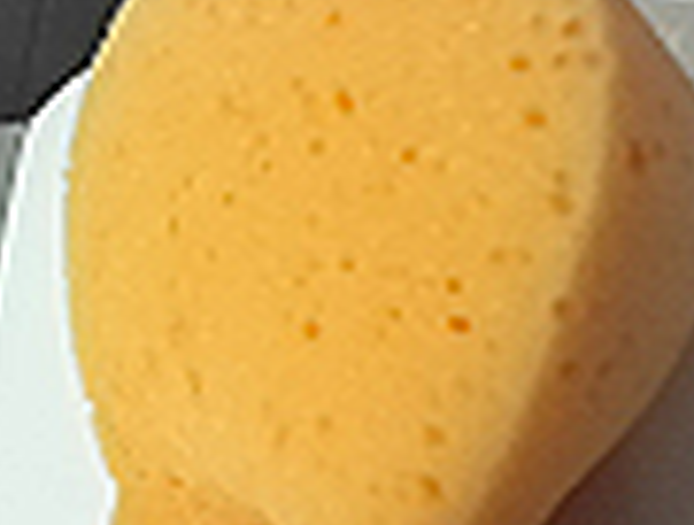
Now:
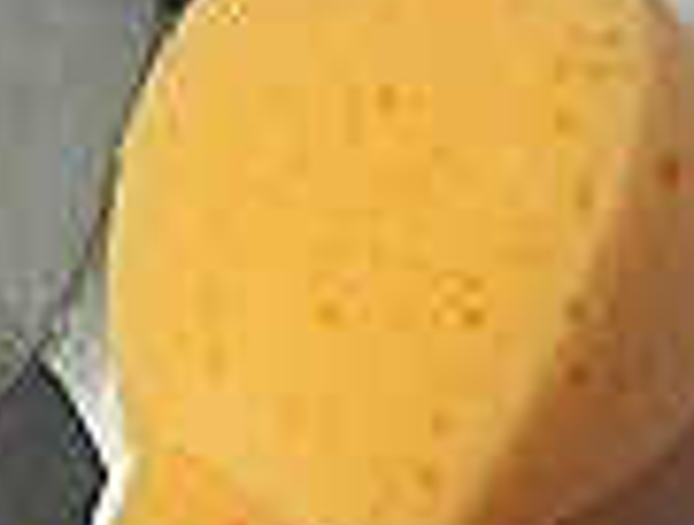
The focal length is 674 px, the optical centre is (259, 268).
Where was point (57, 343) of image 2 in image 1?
out of view
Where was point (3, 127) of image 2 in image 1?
out of view
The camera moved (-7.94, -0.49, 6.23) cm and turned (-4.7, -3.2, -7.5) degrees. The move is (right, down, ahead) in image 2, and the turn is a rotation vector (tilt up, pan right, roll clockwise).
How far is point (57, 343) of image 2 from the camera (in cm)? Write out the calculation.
In image 1: out of view, so can't triangulate
Estimated depth ≈ 39.3 cm
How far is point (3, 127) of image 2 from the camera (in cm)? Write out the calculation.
In image 1: out of view, so can't triangulate
Estimated depth ≈ 31.7 cm
